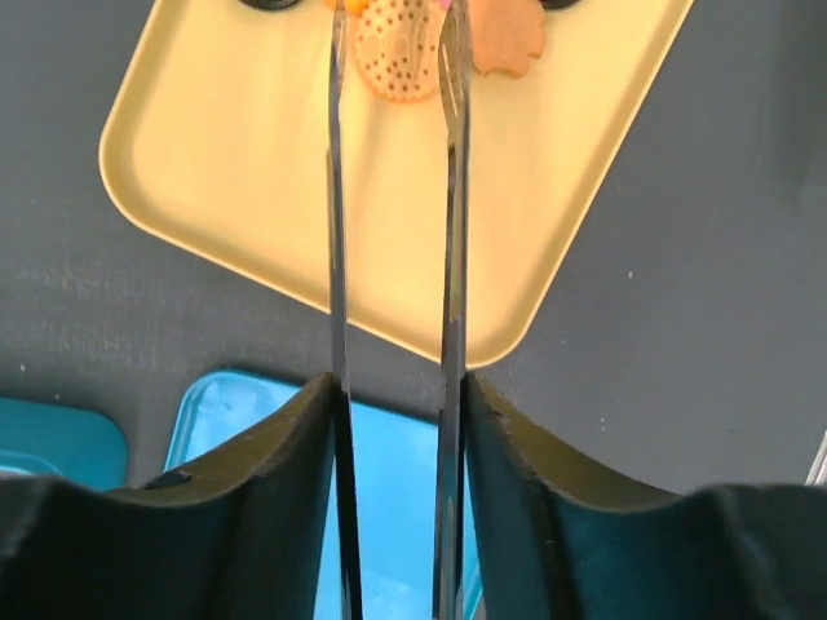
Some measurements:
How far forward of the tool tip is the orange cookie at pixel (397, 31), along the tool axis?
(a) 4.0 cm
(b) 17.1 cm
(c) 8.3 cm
(b) 17.1 cm
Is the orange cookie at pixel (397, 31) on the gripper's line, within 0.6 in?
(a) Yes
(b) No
(b) No
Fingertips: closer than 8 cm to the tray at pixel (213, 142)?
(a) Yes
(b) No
(b) No
